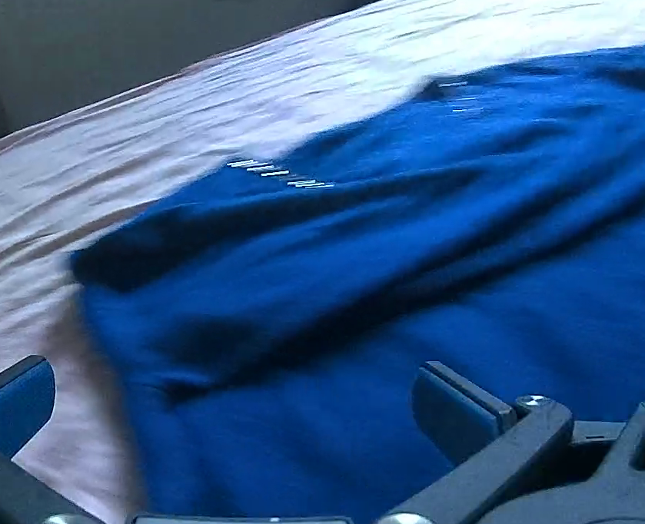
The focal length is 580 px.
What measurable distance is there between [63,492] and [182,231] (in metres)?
0.169

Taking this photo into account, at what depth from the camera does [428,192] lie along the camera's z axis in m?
0.312

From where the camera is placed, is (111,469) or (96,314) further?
(96,314)

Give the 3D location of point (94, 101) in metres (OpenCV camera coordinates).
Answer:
(-0.646, -0.461, 1.493)

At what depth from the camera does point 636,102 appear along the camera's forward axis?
33.9cm

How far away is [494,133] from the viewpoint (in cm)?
35.2

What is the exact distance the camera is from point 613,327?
205 millimetres

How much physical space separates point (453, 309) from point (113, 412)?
158 millimetres

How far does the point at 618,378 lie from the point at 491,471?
134 mm

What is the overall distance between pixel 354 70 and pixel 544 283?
0.381m

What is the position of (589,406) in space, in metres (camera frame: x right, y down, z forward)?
(0.094, 0.050, 0.180)

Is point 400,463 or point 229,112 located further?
point 229,112

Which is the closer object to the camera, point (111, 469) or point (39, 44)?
point (111, 469)

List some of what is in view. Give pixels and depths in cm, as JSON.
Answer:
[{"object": "pale pink sheet", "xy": [215, 105], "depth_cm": 57.1}, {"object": "dark blue small garment", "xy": [515, 251], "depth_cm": 25.6}]

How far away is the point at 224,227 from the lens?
327mm

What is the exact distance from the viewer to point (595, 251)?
0.800 feet

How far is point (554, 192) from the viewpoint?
27.8 cm

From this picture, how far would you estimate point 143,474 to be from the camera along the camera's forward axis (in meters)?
0.203
